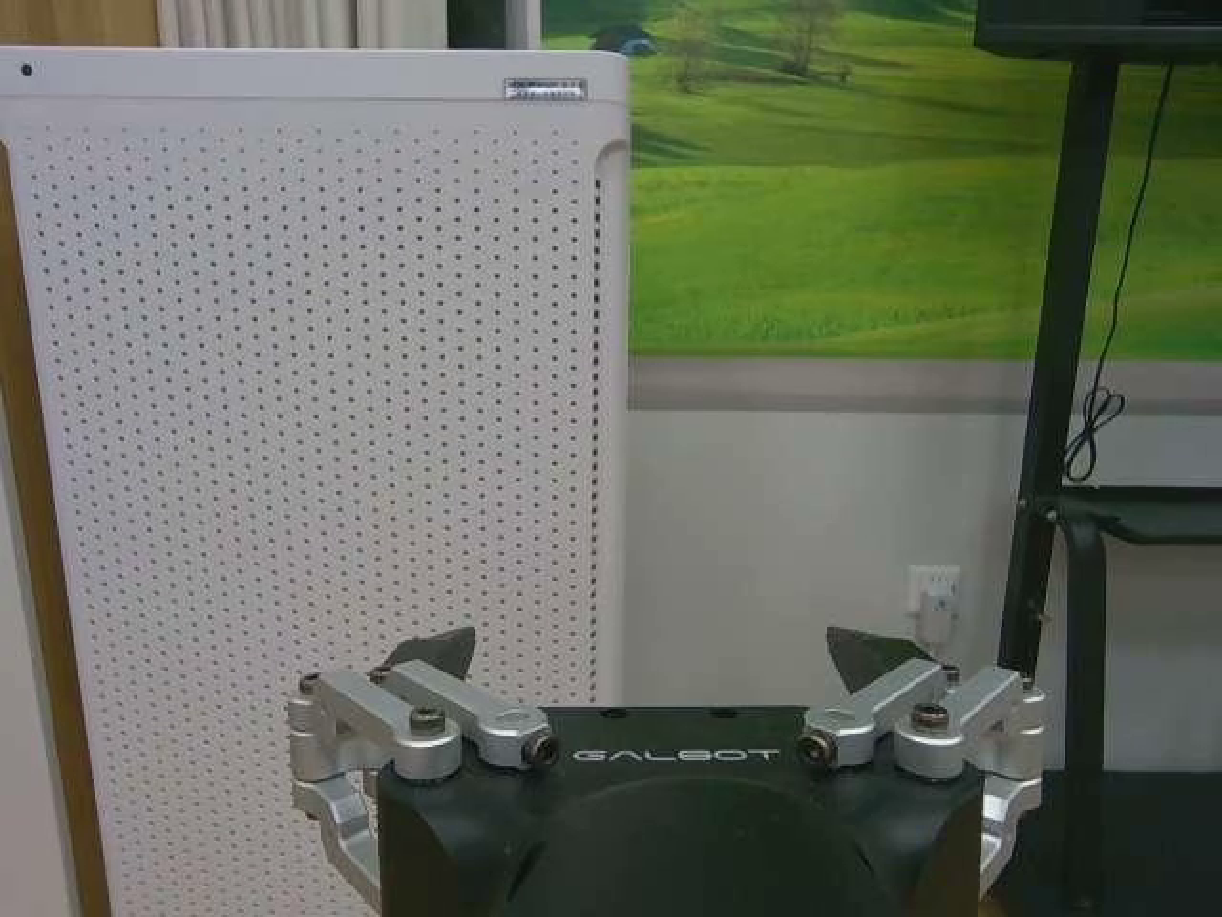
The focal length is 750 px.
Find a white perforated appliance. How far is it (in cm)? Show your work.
Position in the image: (325, 459)
Edges: (52, 481), (623, 481)
Size in the image = 623 - 52 = 571 px
True size ≈ 54.6 cm
Depth = focal length × true size / size in the image = 750 × 54.6 / 571 = 71.7 cm
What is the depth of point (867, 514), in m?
1.230
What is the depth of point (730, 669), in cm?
129.4
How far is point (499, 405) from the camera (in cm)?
68.5
